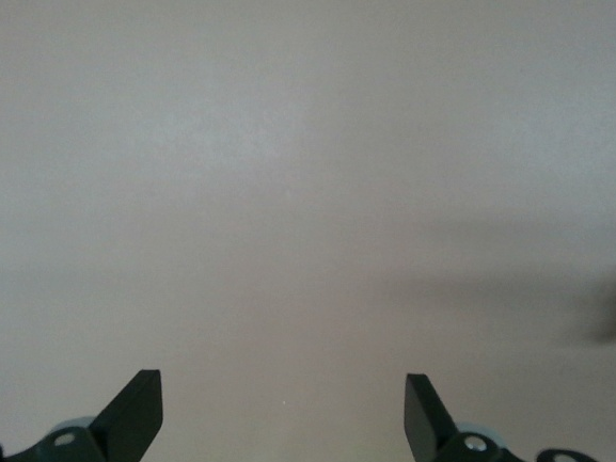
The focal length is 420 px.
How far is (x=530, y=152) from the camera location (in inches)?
22.19

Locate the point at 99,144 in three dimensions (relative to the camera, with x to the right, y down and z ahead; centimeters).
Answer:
(-31.9, -13.2, 63.6)

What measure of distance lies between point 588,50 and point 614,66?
3.9 centimetres

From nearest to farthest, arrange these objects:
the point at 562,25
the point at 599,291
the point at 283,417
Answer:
the point at 562,25 < the point at 599,291 < the point at 283,417

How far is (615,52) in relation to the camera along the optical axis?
0.54 m

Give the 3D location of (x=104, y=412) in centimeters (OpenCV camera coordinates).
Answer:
(-6.1, 5.4, 12.0)

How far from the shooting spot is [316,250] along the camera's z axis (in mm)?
616

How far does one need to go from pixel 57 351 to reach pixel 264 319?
369mm

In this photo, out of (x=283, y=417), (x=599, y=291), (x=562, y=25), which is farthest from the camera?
(x=283, y=417)

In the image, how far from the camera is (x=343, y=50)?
1.888ft

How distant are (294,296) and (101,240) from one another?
0.32 metres

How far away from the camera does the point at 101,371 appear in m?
0.69

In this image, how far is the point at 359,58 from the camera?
1.884 feet

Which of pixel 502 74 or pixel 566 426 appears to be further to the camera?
pixel 566 426

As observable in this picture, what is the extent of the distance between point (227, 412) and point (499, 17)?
0.70 metres

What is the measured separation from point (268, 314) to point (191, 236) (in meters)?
0.17

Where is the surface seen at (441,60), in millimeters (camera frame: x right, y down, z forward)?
(180, -231, 563)

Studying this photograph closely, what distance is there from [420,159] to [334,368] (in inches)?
13.34

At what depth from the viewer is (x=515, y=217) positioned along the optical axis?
22.70 inches

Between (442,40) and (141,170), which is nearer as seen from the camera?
(442,40)

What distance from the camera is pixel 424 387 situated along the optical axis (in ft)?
0.45

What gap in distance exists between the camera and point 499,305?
594 mm
